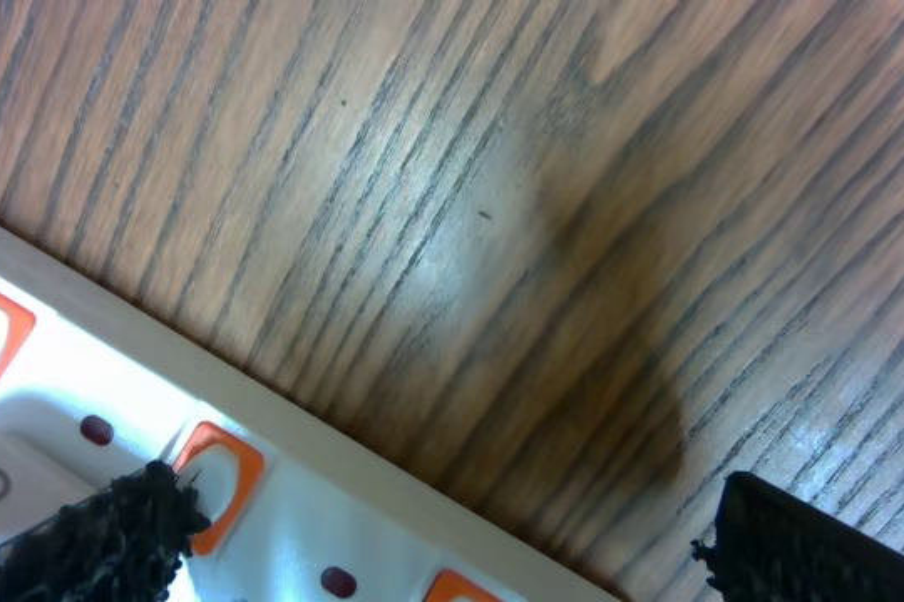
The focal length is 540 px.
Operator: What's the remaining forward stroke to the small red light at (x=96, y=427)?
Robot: About 11 millimeters
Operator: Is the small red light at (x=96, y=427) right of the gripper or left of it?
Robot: Left
